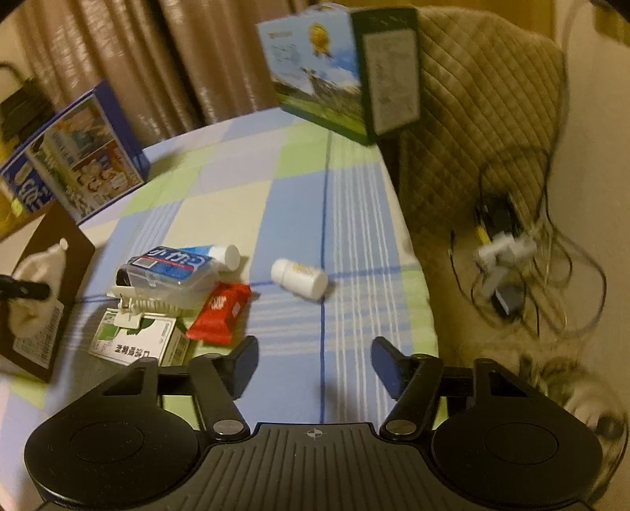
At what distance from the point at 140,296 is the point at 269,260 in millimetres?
139

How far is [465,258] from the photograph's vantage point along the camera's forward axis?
628mm

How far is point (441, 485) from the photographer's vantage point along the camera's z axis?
3.9 cm

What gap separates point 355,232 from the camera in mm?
306

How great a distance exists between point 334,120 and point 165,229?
0.305 metres

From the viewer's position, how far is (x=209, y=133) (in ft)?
1.853

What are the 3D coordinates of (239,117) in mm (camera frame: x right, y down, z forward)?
(-170, -344, 579)

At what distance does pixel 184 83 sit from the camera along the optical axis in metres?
1.233

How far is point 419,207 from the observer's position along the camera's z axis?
656mm

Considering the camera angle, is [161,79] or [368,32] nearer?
[368,32]

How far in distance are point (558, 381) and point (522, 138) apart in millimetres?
509

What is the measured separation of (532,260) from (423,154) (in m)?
0.379

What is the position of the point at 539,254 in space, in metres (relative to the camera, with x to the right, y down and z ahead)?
(0.561, -0.044, 0.584)

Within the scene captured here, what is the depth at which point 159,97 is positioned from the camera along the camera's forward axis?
1229 millimetres

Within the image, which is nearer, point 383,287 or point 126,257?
point 383,287

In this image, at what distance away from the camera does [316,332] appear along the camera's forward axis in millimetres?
246

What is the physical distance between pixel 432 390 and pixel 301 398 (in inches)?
6.37

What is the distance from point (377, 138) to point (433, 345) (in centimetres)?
30.9

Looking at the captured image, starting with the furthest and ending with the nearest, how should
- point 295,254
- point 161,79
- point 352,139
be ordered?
point 161,79
point 352,139
point 295,254

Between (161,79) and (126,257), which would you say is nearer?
(126,257)

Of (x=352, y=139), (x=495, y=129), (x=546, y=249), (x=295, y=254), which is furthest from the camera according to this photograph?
(x=546, y=249)

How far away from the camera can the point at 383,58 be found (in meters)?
0.303

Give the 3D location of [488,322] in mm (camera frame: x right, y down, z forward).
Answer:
(352, 105, 522)
